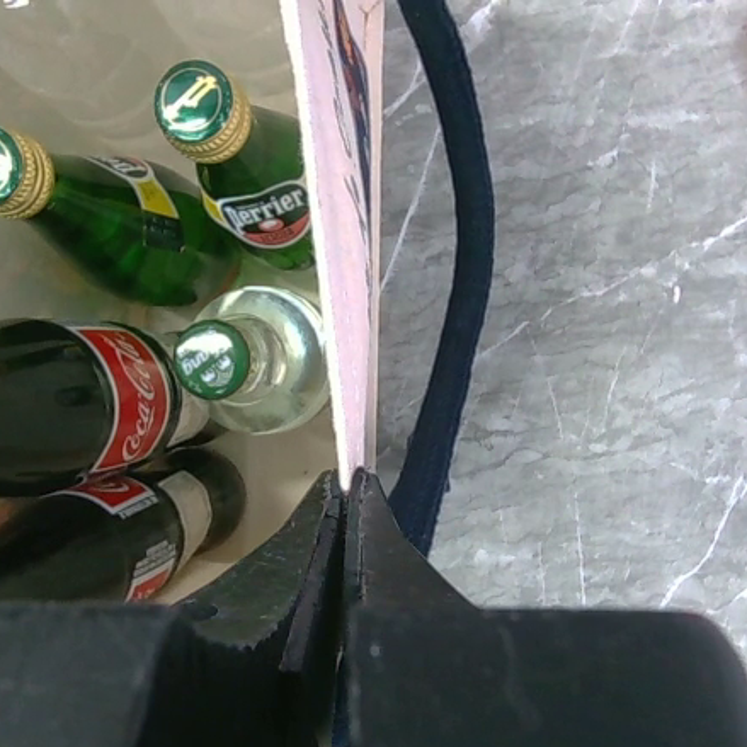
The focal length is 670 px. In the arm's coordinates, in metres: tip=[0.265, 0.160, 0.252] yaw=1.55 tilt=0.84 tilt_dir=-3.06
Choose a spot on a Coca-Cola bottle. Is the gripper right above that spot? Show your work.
Coca-Cola bottle: at (28, 407)
Where the gripper would land: (417, 418)
Gap right in the image ≈ -0.105 m
Gap up in the image ≈ 0.015 m
Image right, in the arm's axes = (cos(yaw), sin(yaw)) = (cos(1.55), sin(1.55)) = (0.021, 1.000)
Image up, in the arm's axes = (-sin(yaw), cos(yaw)) = (-1.000, 0.021)
Move = gap right × image right + gap up × image up = -0.105 × (0.021, 1.000) + 0.015 × (-1.000, 0.021) = (-0.017, -0.105) m
New position = tip + move = (0.265, 0.160) + (-0.017, -0.105) = (0.248, 0.055) m
Length of the move = √((-0.017)² + (-0.105)²) = 0.106 m
Lined up (within 0.02 m)? 0.106 ≥ 0.02, so no
